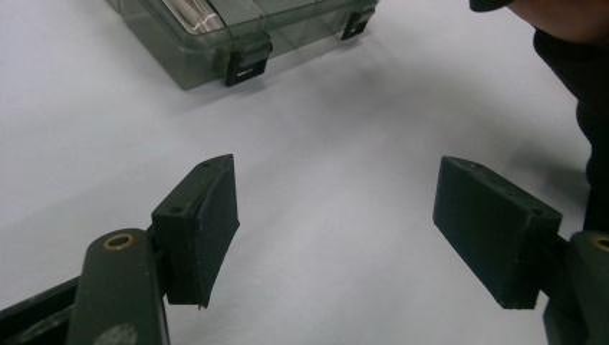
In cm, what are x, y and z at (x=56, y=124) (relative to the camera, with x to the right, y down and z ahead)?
(-11.5, -2.2, 14.3)

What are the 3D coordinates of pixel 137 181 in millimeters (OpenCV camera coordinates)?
(-78, 4, 145)

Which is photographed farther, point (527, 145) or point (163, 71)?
point (527, 145)

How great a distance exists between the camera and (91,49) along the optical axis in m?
0.168

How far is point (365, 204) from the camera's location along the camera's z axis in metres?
0.188

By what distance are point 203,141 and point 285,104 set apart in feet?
0.201

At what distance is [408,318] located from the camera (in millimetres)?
164

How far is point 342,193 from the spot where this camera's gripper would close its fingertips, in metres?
0.076

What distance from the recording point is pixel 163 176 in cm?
15.0

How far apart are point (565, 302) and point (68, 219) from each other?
16.3 cm

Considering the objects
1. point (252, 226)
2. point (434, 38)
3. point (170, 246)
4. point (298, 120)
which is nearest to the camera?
point (170, 246)

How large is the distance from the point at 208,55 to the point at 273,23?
4.3cm

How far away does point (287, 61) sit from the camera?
22.3 cm

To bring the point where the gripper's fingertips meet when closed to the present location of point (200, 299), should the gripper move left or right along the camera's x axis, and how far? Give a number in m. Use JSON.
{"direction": "left", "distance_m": 0.033}

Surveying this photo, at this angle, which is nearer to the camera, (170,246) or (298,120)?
(170,246)

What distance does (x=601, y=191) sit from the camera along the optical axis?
292 mm

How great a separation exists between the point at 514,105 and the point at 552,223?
0.313 metres

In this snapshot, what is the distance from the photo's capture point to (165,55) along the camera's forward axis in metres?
0.171

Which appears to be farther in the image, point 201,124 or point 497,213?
point 201,124

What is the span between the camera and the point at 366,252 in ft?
0.569

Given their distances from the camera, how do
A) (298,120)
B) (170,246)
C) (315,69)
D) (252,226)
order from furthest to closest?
(315,69) → (298,120) → (252,226) → (170,246)

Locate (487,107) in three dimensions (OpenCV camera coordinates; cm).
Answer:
(17.6, -6.3, 29.9)

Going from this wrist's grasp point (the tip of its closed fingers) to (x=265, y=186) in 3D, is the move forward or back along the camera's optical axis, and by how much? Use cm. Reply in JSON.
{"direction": "forward", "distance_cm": 5.7}

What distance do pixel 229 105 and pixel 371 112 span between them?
0.343 feet

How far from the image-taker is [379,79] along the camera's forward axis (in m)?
0.255

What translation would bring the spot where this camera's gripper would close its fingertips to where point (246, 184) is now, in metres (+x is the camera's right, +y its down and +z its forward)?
(-0.041, 0.004, 0.054)

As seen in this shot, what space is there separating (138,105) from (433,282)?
0.625 feet
